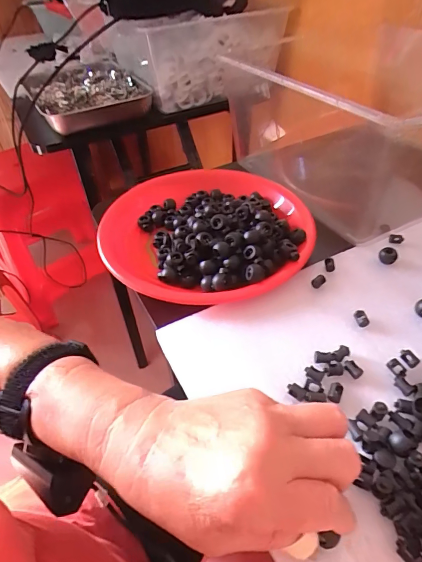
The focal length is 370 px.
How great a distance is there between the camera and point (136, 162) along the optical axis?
2.978ft

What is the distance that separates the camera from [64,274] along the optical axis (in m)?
1.136

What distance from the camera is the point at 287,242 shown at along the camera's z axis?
37.4 cm

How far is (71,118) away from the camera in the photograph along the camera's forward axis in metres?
0.612

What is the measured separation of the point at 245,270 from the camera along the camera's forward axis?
35.1cm

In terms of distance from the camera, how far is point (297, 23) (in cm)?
71.8

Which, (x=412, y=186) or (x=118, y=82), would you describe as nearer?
(x=412, y=186)

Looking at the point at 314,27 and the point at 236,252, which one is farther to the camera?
the point at 314,27

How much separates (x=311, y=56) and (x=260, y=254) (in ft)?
1.917

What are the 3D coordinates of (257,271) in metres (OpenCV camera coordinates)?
(0.043, -0.009, 0.347)

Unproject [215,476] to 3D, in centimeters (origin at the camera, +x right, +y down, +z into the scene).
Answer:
(0.2, 9.3, 17.8)

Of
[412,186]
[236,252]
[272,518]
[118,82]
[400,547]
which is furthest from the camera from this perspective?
[118,82]

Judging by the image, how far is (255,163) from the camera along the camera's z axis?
55.0cm

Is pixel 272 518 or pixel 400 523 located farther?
pixel 400 523

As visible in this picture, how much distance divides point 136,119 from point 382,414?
1.832ft

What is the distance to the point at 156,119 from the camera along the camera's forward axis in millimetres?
641

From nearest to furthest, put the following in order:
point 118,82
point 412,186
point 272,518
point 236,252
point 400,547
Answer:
point 272,518 < point 400,547 < point 236,252 < point 412,186 < point 118,82

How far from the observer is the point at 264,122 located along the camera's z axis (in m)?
0.820

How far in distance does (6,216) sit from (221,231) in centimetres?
81.7

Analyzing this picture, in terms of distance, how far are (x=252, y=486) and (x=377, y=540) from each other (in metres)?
0.111

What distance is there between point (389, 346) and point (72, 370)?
25.0cm

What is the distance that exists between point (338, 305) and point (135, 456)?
0.222 meters

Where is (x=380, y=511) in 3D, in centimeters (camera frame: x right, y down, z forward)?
(10.2, 13.9, 22.6)
